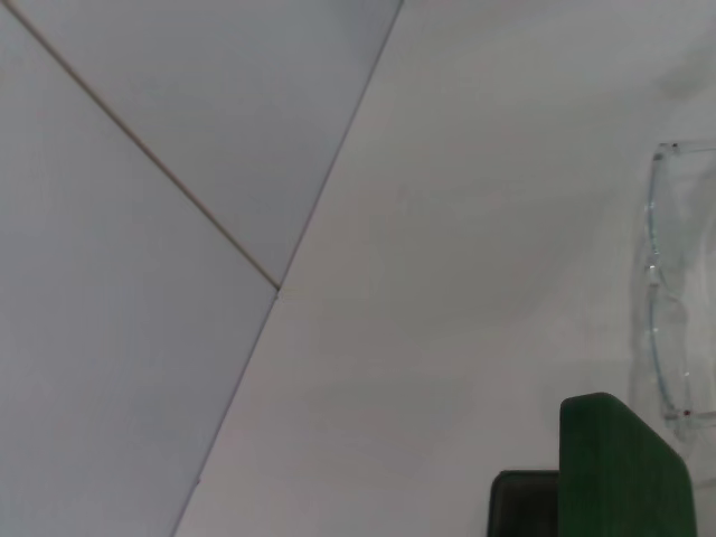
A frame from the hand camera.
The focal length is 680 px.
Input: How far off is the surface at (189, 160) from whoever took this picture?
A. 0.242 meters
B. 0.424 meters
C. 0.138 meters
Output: B
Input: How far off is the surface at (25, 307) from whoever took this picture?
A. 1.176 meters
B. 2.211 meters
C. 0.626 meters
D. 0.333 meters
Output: D
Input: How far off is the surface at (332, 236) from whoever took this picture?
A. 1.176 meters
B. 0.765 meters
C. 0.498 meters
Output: C
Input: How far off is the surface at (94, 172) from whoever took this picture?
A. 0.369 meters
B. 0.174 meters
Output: A
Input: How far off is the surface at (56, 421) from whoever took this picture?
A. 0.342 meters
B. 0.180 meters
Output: A
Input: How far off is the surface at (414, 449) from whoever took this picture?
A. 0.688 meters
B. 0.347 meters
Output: B
